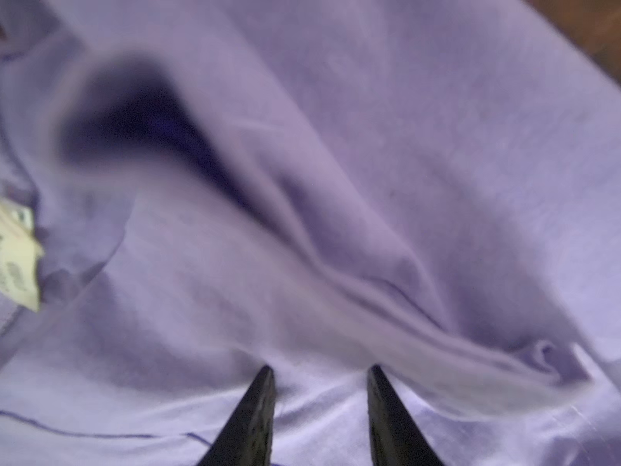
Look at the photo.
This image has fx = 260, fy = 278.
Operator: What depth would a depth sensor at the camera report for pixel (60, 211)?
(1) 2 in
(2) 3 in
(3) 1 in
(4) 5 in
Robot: (2)
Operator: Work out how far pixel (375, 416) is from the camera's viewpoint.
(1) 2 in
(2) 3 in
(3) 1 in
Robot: (2)
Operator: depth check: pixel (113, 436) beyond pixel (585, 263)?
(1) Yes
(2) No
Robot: (1)
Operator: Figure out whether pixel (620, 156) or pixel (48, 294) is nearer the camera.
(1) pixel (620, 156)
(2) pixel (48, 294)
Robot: (1)
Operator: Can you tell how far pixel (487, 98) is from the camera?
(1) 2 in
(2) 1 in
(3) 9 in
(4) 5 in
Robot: (1)
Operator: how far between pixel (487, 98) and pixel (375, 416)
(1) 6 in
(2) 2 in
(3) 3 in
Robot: (3)
